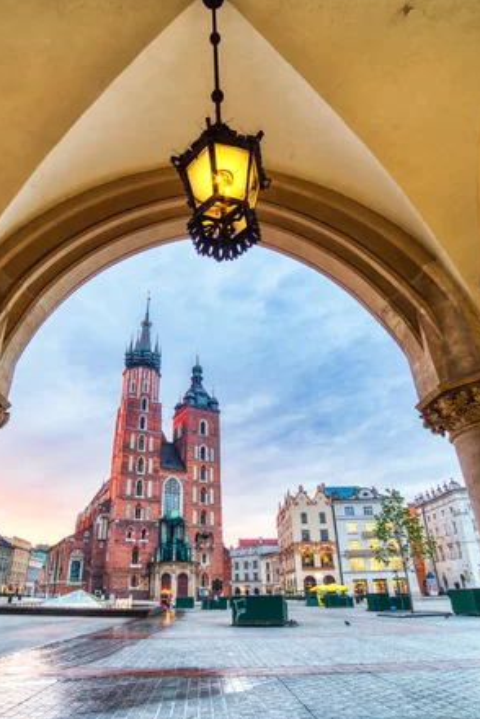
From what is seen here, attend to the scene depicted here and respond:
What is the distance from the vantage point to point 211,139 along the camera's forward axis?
9.17 ft

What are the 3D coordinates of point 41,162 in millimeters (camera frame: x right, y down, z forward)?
(-2075, -2026, 4532)

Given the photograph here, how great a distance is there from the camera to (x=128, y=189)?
522 centimetres

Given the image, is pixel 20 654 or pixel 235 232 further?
pixel 20 654

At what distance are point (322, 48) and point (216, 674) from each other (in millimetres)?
8371

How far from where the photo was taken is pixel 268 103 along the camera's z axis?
482 cm

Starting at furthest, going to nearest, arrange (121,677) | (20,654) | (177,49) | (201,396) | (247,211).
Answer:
(201,396) > (20,654) > (121,677) > (177,49) > (247,211)

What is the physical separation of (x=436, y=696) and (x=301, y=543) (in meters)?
52.7

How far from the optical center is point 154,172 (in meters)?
5.31

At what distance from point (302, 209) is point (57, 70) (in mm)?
2917

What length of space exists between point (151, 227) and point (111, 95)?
4.61 ft

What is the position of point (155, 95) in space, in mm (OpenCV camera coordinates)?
(-892, -2709, 4664)

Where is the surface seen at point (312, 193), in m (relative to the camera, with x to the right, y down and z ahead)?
(0.84, -1.95, 5.38)

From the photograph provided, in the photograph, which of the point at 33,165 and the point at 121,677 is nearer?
the point at 33,165

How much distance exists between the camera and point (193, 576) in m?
43.7

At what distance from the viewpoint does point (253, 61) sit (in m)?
4.51

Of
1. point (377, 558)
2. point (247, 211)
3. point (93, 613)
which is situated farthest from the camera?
point (377, 558)

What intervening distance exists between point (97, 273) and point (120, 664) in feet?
23.1

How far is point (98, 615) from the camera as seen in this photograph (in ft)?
66.8

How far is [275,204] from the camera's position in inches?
213

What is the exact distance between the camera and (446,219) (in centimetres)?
497

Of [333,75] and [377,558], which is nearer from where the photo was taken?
[333,75]

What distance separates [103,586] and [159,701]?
4811cm
